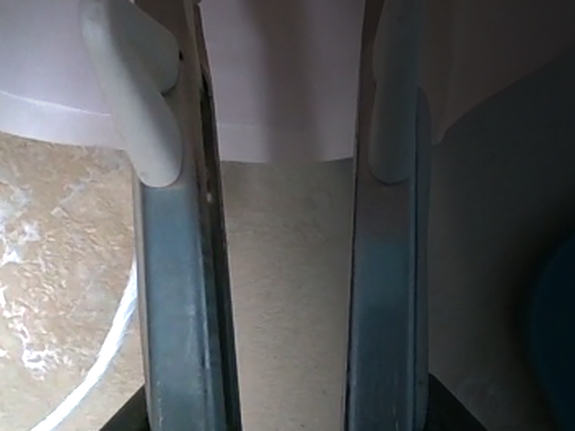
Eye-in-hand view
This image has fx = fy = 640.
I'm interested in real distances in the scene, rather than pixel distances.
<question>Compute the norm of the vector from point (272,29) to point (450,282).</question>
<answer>10.5 cm</answer>
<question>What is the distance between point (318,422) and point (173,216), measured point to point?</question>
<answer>15.3 cm</answer>
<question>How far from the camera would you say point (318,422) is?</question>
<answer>21.3 cm</answer>
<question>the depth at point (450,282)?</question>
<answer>22.4 cm</answer>
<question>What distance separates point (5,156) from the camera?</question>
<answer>18.5 cm</answer>
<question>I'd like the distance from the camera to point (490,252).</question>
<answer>22.7 cm</answer>
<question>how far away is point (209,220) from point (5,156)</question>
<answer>13.0 cm</answer>
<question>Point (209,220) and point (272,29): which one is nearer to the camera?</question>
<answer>Point (209,220)</answer>
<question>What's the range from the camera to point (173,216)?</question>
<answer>7.8 cm</answer>
